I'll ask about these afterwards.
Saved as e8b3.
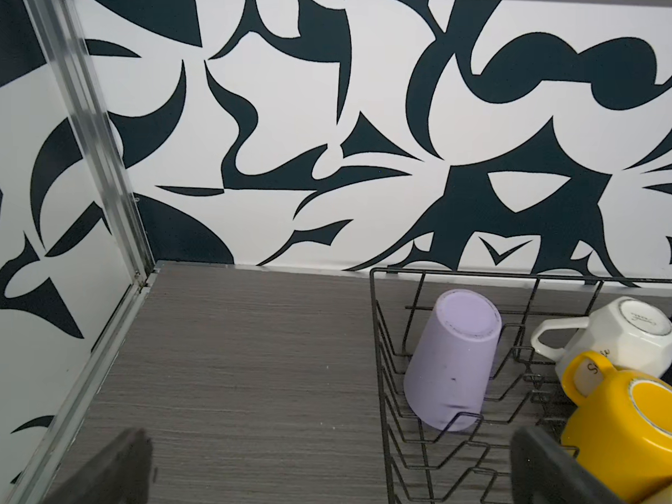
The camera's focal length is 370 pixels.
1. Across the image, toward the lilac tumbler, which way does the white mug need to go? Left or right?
Left
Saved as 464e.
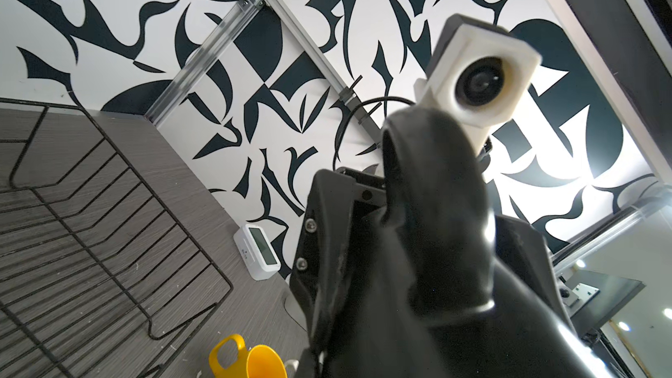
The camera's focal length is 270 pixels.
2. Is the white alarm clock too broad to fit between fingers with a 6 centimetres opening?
Yes
